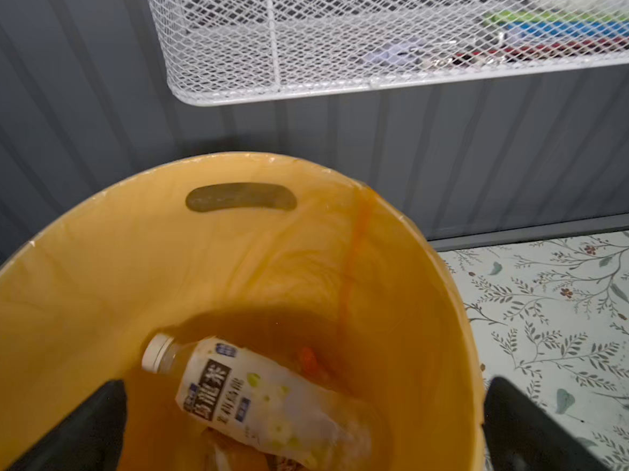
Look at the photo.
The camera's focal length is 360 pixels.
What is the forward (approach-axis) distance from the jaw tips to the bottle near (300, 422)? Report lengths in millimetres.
110
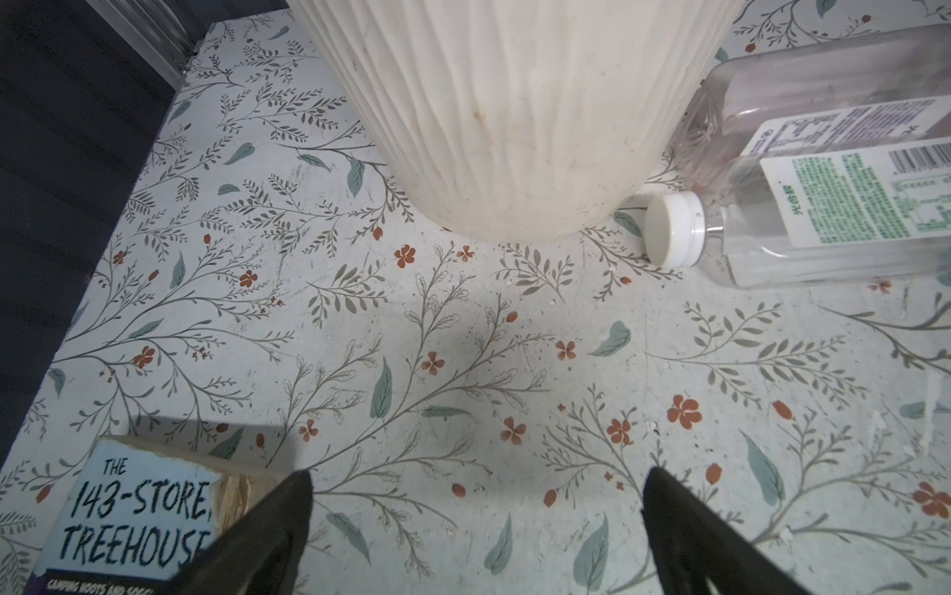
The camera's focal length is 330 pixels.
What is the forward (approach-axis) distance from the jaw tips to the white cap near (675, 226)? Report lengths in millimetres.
111
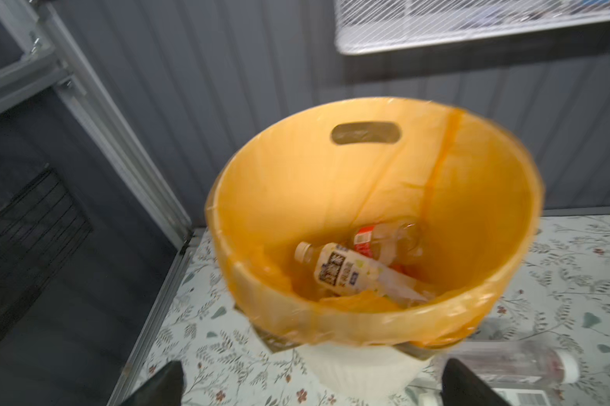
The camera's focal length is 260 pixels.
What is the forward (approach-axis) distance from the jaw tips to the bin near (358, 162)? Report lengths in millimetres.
299
